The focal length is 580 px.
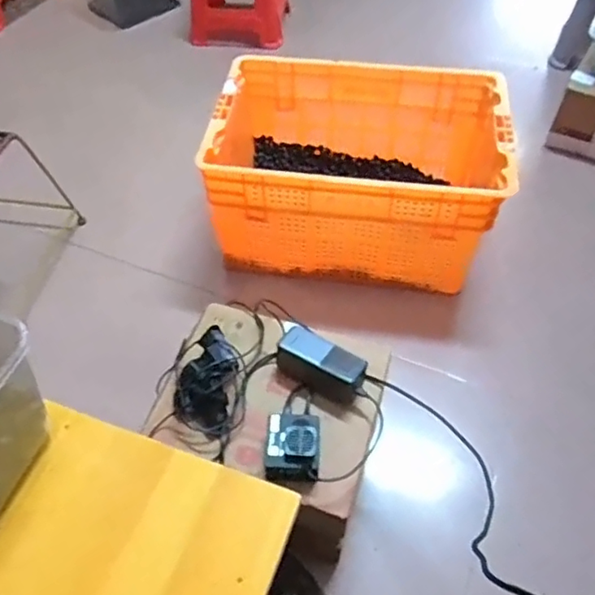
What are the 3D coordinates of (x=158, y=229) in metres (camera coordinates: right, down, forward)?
(-0.583, -0.286, 2.446)

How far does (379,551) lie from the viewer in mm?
927

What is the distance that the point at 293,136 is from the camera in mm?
1410

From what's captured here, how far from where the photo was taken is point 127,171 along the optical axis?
2354 millimetres

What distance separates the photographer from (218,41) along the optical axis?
1.92m

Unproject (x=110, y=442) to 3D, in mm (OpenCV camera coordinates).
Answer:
(-172, 133, 532)

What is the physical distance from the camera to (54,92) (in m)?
2.18

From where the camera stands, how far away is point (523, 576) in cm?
100.0

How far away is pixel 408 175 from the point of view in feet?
4.69

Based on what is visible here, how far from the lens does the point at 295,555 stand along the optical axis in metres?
0.92

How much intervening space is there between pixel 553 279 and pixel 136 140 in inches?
63.40

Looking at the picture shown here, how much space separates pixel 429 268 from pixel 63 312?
2.652 ft

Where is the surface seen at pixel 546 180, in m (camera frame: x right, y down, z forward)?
(0.693, -0.324, 1.617)

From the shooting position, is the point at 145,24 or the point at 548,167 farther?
the point at 145,24

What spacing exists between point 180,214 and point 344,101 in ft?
4.08

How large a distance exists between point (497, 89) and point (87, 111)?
1.61 meters

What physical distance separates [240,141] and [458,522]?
0.96 metres

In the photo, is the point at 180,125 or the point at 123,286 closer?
the point at 123,286

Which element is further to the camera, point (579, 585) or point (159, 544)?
point (579, 585)

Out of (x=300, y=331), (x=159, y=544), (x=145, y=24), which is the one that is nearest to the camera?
(x=159, y=544)

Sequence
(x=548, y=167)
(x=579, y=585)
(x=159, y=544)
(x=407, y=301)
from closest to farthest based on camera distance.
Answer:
(x=159, y=544), (x=579, y=585), (x=407, y=301), (x=548, y=167)

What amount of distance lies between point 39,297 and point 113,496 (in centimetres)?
91.8

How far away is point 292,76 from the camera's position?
4.283 feet
